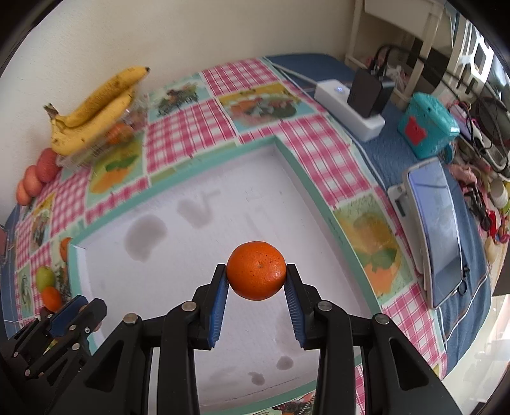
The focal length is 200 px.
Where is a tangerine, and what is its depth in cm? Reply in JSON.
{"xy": [257, 270], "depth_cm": 10.4}
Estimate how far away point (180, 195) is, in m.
0.209
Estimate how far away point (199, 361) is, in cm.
14.7
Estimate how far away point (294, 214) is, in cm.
19.3
